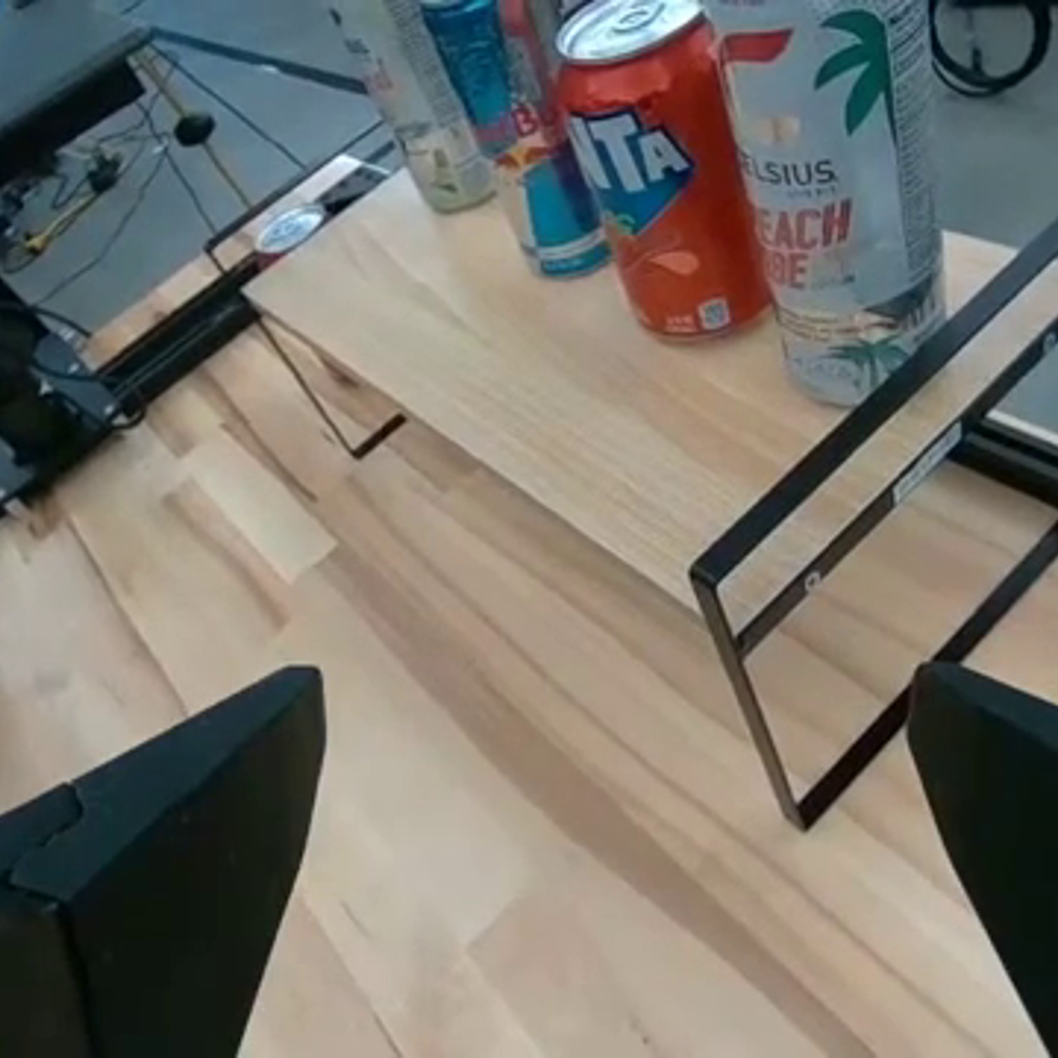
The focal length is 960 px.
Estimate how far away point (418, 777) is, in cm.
48.4
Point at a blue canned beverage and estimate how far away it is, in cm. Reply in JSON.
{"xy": [518, 121], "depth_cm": 39.6}
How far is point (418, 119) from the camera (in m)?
0.489
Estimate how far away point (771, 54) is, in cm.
24.6
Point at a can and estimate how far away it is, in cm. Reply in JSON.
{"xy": [824, 57], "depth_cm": 24.3}
